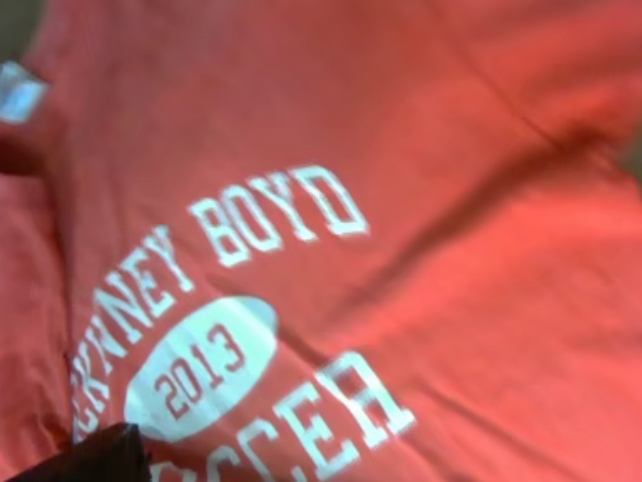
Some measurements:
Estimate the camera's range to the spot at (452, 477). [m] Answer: I'd say 0.268 metres.
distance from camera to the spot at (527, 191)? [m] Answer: About 0.231 metres.
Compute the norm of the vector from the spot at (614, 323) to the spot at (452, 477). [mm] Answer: Best guess: 115 millimetres.
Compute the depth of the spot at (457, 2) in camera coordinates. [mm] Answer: Maybe 237 millimetres.
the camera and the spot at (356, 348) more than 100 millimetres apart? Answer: yes
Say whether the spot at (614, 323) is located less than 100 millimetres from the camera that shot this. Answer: no
